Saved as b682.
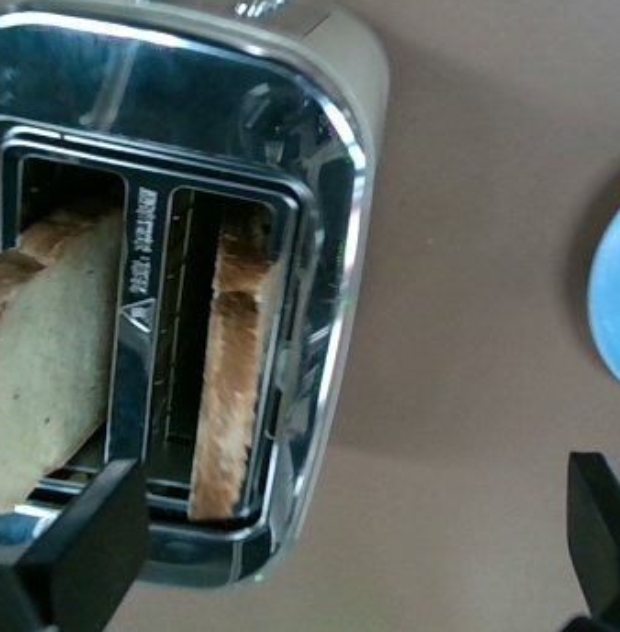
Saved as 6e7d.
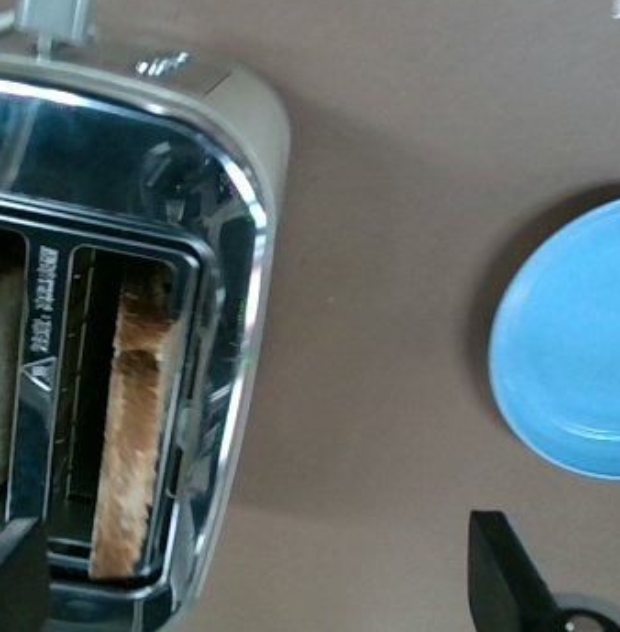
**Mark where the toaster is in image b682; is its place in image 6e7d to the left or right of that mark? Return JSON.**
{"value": "left"}

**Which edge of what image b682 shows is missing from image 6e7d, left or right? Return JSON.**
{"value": "left"}

